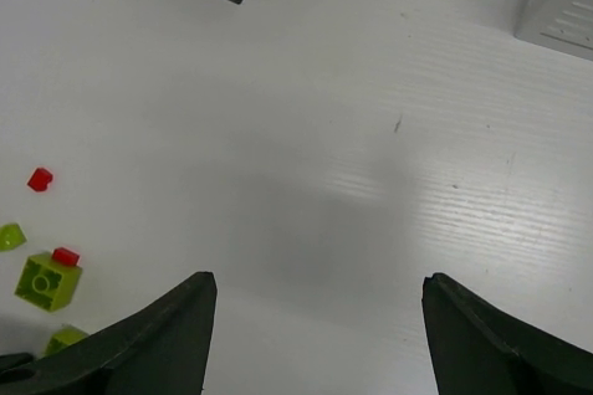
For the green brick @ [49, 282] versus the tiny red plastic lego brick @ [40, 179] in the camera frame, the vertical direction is down.
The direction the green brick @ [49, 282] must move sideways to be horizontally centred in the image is right.
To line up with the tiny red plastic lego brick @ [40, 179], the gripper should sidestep left.
